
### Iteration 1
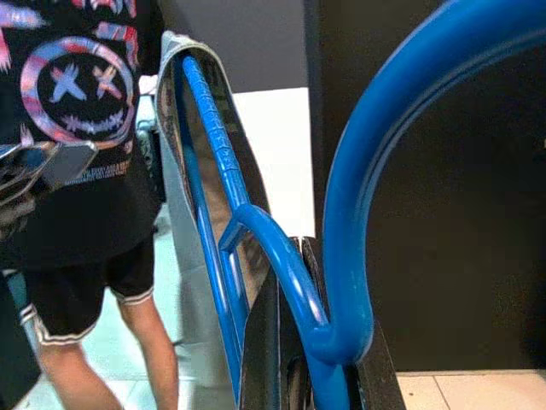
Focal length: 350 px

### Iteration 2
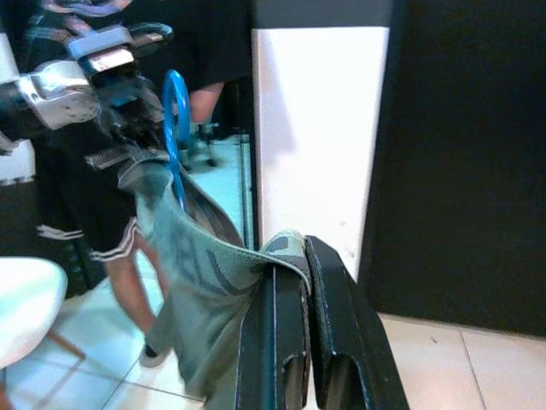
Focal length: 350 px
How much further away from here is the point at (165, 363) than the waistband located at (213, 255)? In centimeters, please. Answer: Depth difference is 107.0 cm.
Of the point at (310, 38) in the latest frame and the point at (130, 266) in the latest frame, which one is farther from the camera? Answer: I'd go with the point at (130, 266) in the latest frame.
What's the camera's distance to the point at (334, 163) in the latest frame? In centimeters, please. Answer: Roughly 94.5 cm.
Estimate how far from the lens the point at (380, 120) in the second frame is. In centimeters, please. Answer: 87.9 cm or so.
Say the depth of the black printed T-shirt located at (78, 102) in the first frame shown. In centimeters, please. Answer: About 52.5 cm.
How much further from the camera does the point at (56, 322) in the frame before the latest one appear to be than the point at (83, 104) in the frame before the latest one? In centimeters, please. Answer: Depth difference is 17.8 cm.
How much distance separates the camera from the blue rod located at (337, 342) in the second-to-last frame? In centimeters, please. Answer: The depth is 6.1 cm.
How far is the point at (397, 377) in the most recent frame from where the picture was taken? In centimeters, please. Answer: It's roughly 6.4 cm from the lens.
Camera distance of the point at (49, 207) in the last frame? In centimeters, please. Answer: Maybe 94.6 cm.
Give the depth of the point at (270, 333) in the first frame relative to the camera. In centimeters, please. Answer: It's 7.0 cm away.
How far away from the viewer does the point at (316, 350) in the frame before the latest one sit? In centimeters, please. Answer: It's about 6.3 cm away.
